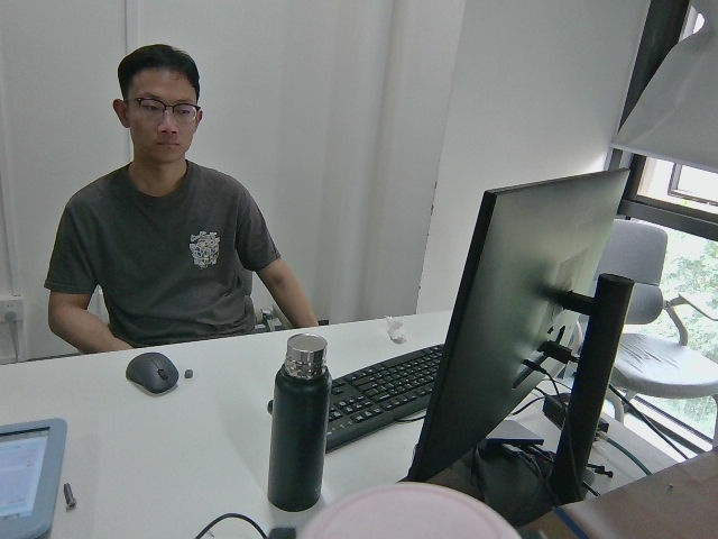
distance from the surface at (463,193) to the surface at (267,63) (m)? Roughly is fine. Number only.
1.0
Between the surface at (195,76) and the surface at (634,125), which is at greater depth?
surface at (634,125)
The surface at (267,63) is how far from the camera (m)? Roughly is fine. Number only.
2.1
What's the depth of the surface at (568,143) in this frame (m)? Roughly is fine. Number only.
2.1
